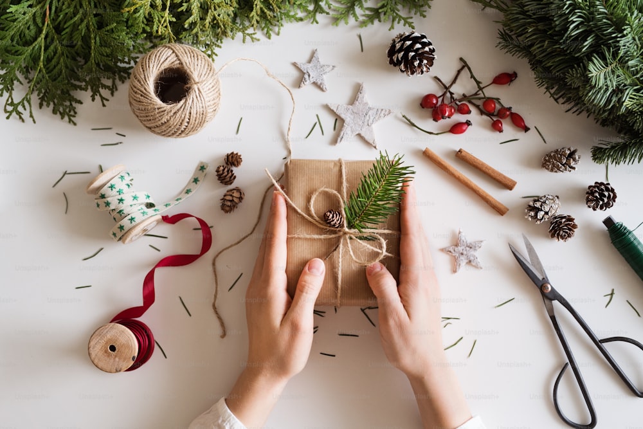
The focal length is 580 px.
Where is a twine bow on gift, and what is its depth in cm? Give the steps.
Location: (341, 231)
Endpoints: (267, 170), (371, 264)
Span in pixels = sqrt((371 - 267)^2 + (264 - 170)^2) = 140 px
Physical span ≈ 14.2 cm
Depth = focal length * physical span / span in pixels = 580 * 14.2 / 140 = 58.8 cm
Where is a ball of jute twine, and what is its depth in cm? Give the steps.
Location: (174, 91)
Endpoints: (173, 43), (175, 136)
Span in pixels = sqrt((175 - 173)^2 + (136 - 43)^2) = 93 px
Physical span ≈ 9.3 cm
Depth = focal length * physical span / span in pixels = 580 * 9.3 / 93 = 58.0 cm
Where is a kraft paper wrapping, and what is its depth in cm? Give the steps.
Location: (325, 248)
Endpoints: (308, 159), (353, 305)
Span in pixels = sqrt((353 - 308)^2 + (305 - 159)^2) = 153 px
Physical span ≈ 15.5 cm
Depth = focal length * physical span / span in pixels = 580 * 15.5 / 153 = 58.8 cm
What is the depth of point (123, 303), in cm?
63.5
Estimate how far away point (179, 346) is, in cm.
63.1
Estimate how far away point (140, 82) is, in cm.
56.9
